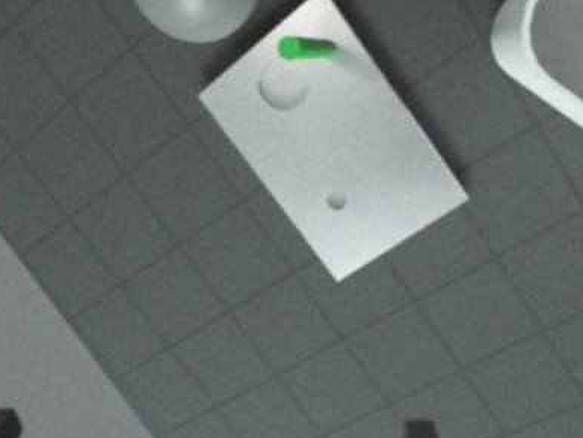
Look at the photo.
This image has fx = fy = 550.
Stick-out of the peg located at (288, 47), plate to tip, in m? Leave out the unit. 0.067
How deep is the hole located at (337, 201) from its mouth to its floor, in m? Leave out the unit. 0.003
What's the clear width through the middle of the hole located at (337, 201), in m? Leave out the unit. 0.009
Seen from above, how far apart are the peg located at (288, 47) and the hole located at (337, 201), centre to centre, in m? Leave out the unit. 0.065
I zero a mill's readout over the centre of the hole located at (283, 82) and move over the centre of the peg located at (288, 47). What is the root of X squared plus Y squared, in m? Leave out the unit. 0.023
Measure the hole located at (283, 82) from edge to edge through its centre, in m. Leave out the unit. 0.023
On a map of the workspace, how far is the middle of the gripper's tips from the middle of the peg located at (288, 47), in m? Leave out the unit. 0.069
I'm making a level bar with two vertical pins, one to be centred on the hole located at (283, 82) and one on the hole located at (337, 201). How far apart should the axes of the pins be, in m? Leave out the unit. 0.056
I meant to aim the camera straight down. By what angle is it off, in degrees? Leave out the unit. 21
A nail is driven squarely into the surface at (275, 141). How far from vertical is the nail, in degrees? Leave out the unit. 0
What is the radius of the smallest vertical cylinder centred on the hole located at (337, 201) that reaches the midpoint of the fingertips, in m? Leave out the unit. 0.005
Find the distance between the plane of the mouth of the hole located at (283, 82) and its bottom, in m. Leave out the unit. 0.004
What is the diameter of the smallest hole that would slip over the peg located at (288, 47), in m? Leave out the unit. 0.007
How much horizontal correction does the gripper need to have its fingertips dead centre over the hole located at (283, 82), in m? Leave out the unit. 0.060
